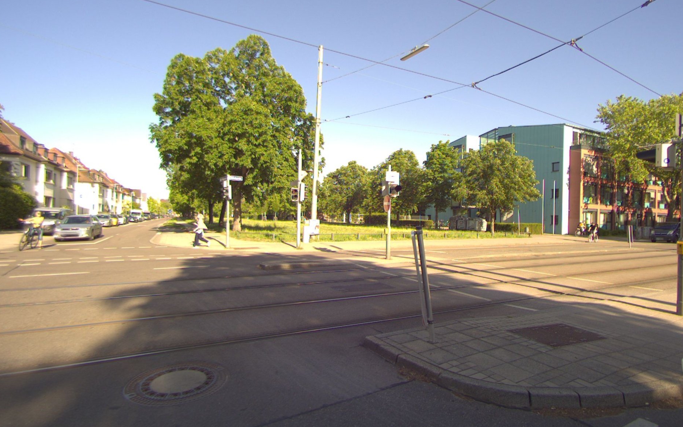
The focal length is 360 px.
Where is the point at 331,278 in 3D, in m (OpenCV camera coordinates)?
(-0.23, 1.48, 8.60)

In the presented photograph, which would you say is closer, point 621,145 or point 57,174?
point 621,145

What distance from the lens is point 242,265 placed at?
10.3 metres

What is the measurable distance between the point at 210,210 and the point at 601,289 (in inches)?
1660

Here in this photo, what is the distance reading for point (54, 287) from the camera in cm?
693

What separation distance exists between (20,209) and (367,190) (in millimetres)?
36089

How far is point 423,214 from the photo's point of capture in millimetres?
67190

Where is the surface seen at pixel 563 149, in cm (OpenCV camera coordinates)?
(2769, -769, 4468)

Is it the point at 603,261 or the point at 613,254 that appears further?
the point at 613,254

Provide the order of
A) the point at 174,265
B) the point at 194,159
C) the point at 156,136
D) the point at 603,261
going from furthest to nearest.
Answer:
1. the point at 156,136
2. the point at 194,159
3. the point at 603,261
4. the point at 174,265

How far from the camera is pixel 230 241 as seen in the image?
19.4 metres

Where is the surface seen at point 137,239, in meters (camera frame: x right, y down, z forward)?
(-11.29, 1.40, 20.31)

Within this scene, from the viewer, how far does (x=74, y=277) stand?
26.5 ft

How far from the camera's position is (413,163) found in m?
50.9

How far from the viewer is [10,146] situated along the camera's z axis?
121 ft

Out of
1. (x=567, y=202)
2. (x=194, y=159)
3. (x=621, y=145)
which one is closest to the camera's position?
(x=194, y=159)

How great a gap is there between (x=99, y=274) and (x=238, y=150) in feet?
54.2

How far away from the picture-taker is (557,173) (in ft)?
147

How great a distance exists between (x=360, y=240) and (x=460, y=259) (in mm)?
10276

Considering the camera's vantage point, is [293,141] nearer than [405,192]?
Yes

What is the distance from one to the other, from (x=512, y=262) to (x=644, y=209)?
54.2 m

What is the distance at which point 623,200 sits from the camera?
161 ft

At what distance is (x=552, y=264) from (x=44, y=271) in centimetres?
1473
